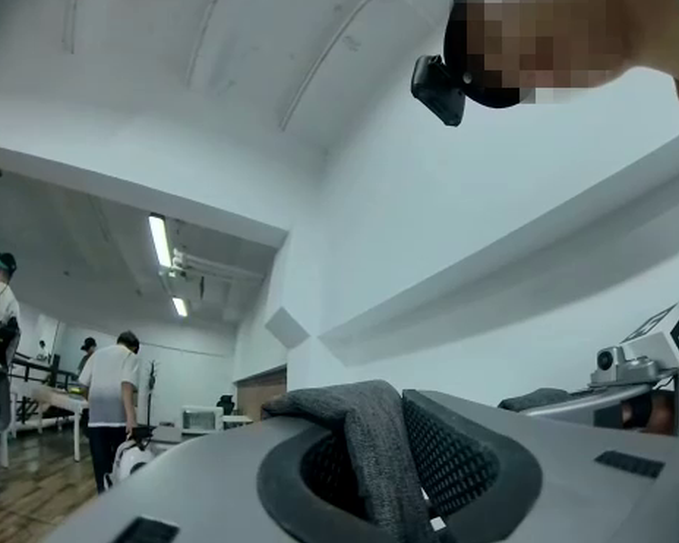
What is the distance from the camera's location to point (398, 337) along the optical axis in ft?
2.64

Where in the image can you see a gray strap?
(370, 441)

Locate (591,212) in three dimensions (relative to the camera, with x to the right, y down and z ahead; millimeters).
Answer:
(527, -142, 282)

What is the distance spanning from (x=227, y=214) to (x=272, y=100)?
132.1 cm

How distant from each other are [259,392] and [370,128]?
11.283 feet

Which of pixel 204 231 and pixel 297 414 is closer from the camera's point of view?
pixel 297 414

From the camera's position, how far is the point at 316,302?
124.6 centimetres

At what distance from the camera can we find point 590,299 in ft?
0.92

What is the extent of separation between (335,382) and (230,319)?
6.04 metres

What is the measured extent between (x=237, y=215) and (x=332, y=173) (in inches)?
30.49

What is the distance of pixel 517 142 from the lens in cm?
41.9

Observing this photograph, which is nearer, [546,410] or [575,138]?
[546,410]

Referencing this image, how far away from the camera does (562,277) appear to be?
0.35 m

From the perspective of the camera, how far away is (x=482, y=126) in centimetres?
53.9

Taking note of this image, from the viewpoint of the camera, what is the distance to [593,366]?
240 millimetres

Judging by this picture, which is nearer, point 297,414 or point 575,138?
point 297,414

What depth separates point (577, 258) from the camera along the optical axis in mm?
322

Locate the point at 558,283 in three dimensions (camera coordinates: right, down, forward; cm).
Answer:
(49.0, 2.0, 35.3)
